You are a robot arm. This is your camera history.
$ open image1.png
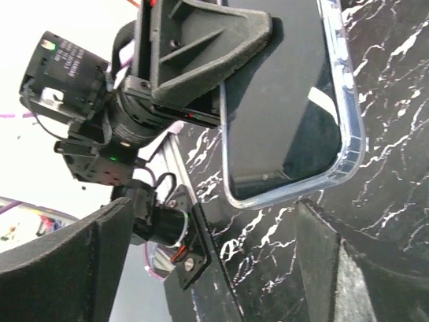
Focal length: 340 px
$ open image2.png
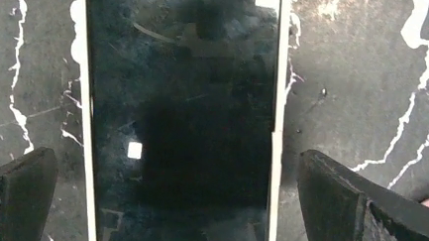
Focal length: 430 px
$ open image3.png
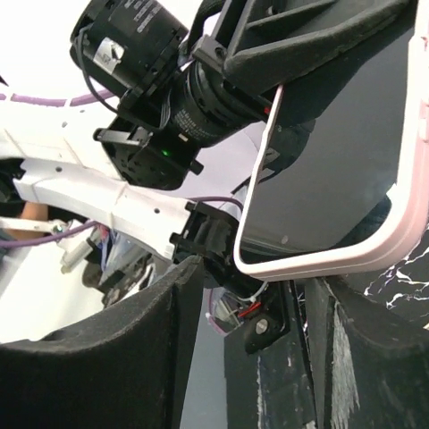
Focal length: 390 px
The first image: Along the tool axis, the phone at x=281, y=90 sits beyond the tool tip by 3.6 centimetres.
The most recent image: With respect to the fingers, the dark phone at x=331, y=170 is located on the right.
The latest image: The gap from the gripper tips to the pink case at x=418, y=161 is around 7.6 centimetres.
